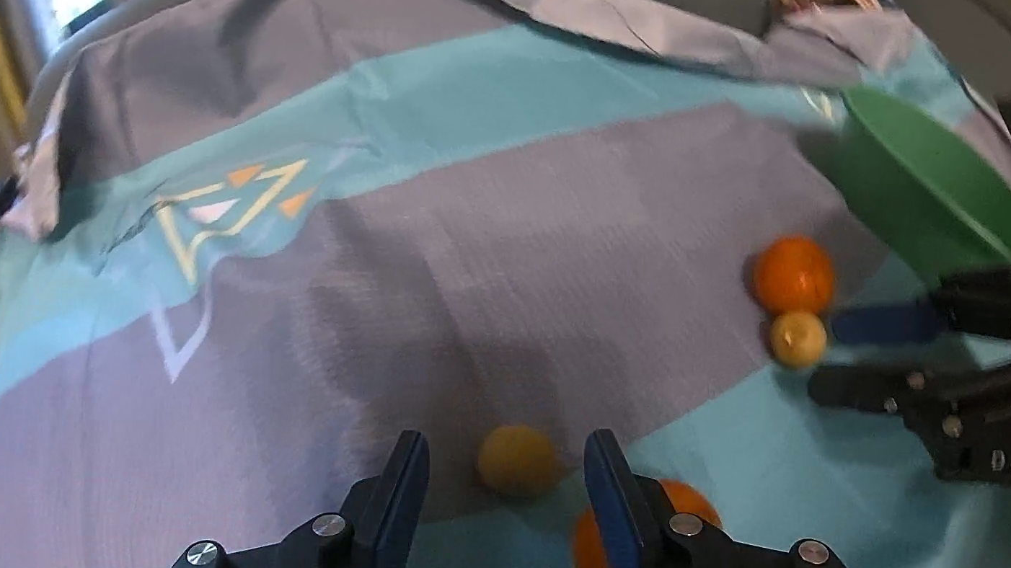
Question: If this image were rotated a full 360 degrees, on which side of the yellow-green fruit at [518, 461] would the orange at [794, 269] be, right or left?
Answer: right

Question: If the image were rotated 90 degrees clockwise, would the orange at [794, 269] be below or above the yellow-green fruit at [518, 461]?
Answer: below

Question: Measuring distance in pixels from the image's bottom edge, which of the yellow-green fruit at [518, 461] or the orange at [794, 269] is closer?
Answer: the yellow-green fruit

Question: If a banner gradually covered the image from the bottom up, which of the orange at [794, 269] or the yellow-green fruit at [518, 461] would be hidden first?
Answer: the yellow-green fruit

